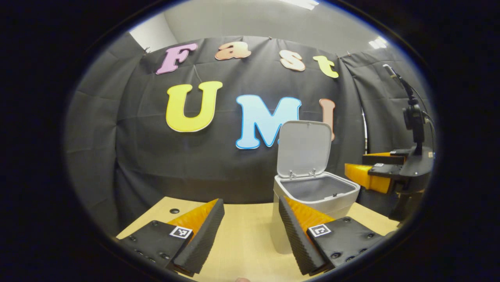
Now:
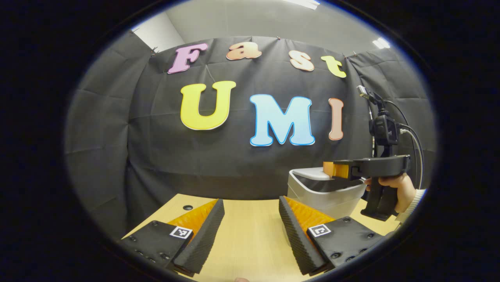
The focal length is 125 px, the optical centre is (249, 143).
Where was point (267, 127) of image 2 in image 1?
[254, 128]
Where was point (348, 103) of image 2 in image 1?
[339, 104]
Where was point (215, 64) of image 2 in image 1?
[203, 64]
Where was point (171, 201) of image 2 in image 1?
[158, 204]
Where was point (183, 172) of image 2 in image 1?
[169, 175]
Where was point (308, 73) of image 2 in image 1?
[299, 73]
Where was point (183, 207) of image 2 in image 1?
[170, 211]
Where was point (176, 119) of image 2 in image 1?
[162, 120]
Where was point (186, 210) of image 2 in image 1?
[173, 213]
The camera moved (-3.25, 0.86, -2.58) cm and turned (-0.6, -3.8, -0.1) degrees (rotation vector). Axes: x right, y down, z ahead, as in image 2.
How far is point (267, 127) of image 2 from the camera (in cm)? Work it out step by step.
Same point in image 1: (254, 128)
Lens distortion: small
With the camera's turn undone = (254, 128) rotated by (0.6, 3.8, 0.1) degrees = (262, 127)
Parallax in x = 262 - 267 = -5 px, too small to triangulate
Depth by eye ~ 72.5 cm
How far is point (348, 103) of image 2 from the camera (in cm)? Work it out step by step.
Same point in image 1: (339, 104)
Lens distortion: too large to triangulate
Depth by eye ~ 75.6 cm
